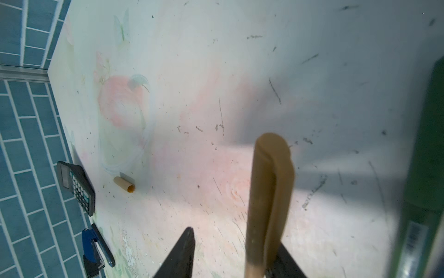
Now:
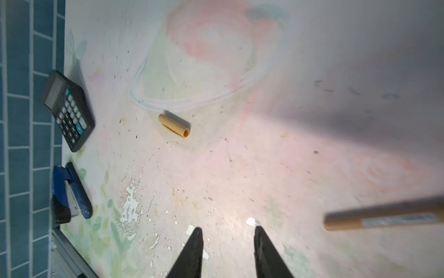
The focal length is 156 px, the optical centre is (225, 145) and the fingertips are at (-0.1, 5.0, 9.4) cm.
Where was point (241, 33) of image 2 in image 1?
[131, 101]
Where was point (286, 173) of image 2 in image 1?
[190, 208]
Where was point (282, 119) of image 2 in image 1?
[173, 163]
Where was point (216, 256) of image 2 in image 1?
out of view
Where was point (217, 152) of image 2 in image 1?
[152, 199]
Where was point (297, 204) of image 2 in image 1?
[205, 234]
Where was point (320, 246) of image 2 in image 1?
[230, 270]
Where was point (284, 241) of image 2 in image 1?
[209, 268]
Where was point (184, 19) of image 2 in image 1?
[104, 100]
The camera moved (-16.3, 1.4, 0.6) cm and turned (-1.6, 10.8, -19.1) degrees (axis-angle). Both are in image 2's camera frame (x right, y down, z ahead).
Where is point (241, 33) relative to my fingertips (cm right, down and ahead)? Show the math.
Same point in image 1: (131, 101)
Lens distortion: small
With the camera's turn undone = (131, 101) rotated by (1.6, -10.8, 19.1) degrees = (109, 52)
Shift in x = 109 − 241 = -132 px
Pixels from centre = 109 − 225 = -116 px
Depth = (focal length × move right − pixels from centre × move ahead) ÷ shift = (156 × (-16.3) − (-116) × 0.6) ÷ (-132) = (-2542.8 − (-69.6)) ÷ (-132) = -2473.2 ÷ (-132) = 18.7 cm
Right of the camera ≈ 1.8 cm
Down from the camera ≈ -12.5 cm
Offset = (right, down, depth) − fingertips = (1.8, -12.5, 18.7) − (-0.1, 5.0, 9.4) = (1.9, -17.5, 9.3) cm
Is that point where the fingertips would close? no
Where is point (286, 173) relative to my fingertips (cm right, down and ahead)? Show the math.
Same point in image 1: (190, 208)
Lens distortion: small
With the camera's turn undone = (190, 208) rotated by (1.6, -10.8, 19.1) degrees = (139, 187)
Shift in x = 139 − 286 = -147 px
Pixels from centre = 139 − 225 = -86 px
Depth = (focal length × move right − pixels from centre × move ahead) ÷ shift = (156 × (-16.3) − (-86) × 0.6) ÷ (-147) = (-2542.8 − (-51.6)) ÷ (-147) = -2491.2 ÷ (-147) = 16.9 cm
Right of the camera ≈ 6.6 cm
Down from the camera ≈ 2.8 cm
Offset = (right, down, depth) − fingertips = (6.6, 2.8, 16.9) − (-0.1, 5.0, 9.4) = (6.7, -2.2, 7.5) cm
Is that point where the fingertips would close? no
